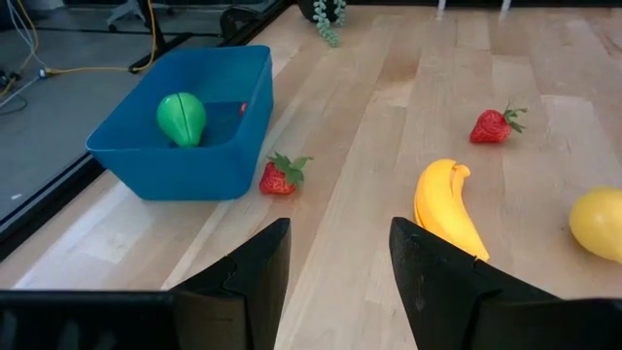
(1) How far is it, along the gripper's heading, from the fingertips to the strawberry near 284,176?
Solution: 14.9 centimetres.
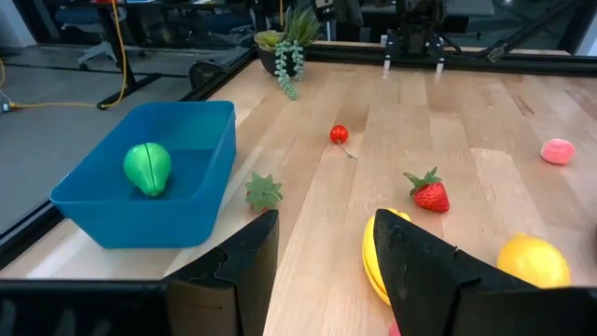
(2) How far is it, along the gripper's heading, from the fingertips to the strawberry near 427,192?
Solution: 17.9 centimetres.
